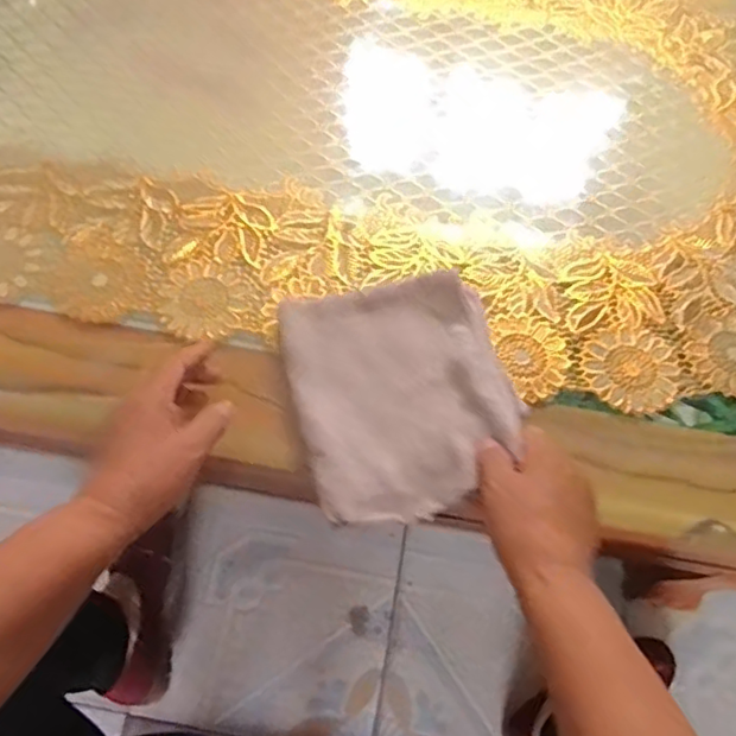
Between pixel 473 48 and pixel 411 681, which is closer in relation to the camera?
pixel 473 48

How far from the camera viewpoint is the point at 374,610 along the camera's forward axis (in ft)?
3.02

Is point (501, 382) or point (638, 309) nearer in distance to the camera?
point (501, 382)

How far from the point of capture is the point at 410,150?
660 mm

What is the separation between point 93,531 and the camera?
40.2 cm

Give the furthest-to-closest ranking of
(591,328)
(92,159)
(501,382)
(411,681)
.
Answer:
(411,681)
(92,159)
(591,328)
(501,382)

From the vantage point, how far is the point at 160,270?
0.60 meters

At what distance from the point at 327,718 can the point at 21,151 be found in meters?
0.73

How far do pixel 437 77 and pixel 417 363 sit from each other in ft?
1.08

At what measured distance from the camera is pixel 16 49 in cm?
70.9

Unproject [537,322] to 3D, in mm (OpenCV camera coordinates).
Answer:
(141, -38, 585)

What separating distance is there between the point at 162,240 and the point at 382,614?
22.36 inches

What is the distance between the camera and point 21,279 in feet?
1.93

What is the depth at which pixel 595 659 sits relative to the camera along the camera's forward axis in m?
0.37

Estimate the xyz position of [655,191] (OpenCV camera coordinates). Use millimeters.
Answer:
(269, -165, 654)

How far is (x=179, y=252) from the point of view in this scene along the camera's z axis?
1.987 ft

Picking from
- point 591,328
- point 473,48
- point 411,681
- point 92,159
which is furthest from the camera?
point 411,681

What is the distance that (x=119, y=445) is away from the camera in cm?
43.5

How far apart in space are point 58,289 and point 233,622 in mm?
521

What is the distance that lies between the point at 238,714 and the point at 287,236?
613mm

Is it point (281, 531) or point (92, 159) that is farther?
point (281, 531)

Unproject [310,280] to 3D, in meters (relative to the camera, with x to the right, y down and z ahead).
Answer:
(-0.049, -0.074, 0.596)

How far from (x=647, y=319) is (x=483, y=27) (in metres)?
0.37
